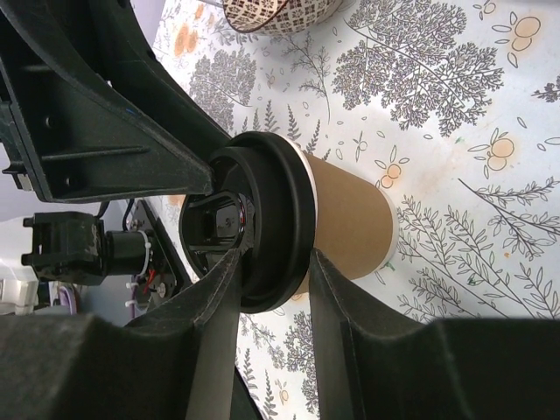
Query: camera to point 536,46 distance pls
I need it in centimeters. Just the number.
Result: 16.4
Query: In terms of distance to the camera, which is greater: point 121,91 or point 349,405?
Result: point 121,91
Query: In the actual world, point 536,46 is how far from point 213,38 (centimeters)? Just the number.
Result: 35.2
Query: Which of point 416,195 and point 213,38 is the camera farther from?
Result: point 213,38
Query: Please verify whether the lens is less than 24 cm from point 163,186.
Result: Yes
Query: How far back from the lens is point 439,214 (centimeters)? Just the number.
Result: 19.3
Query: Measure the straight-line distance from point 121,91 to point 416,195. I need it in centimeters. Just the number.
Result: 18.3
